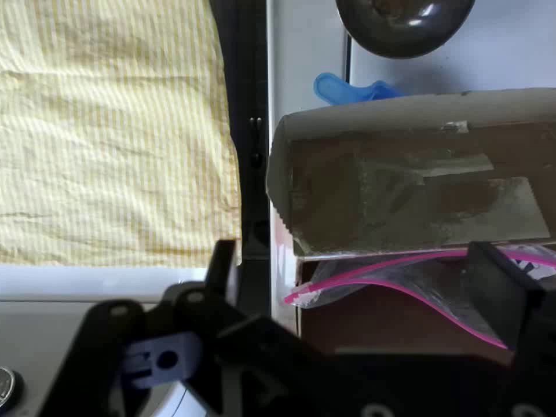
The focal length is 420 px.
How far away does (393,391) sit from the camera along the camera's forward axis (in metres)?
0.084

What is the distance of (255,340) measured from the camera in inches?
3.54

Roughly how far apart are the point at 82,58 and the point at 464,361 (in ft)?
1.097

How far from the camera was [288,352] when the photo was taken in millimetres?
87

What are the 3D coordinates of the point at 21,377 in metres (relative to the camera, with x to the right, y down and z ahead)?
(-0.252, 0.166, 0.411)

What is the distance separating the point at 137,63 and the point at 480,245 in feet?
0.915

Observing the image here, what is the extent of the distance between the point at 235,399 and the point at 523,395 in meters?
0.059

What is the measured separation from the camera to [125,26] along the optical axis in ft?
1.037

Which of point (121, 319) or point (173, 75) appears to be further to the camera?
point (173, 75)

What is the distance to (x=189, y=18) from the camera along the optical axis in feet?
1.028

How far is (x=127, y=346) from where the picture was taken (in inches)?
3.71

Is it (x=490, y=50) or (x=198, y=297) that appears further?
(x=490, y=50)

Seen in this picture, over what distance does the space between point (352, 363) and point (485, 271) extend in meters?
0.077

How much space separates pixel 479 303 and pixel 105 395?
124mm

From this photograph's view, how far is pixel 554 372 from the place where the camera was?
0.082 meters

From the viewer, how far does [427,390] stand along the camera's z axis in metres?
0.085

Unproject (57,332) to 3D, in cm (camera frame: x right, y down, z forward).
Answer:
(-23.7, 13.4, 45.1)

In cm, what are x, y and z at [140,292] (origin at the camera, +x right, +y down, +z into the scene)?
(-15.4, 9.5, 47.2)

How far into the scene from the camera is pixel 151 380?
4.30 inches

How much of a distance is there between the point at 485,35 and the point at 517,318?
0.917ft
